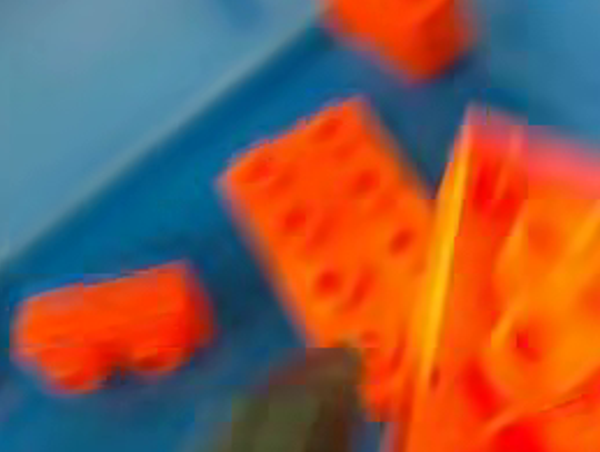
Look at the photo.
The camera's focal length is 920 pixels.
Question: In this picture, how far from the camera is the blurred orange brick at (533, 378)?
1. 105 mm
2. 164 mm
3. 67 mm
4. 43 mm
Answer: 1

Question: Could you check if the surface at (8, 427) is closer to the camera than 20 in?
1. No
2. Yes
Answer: 2

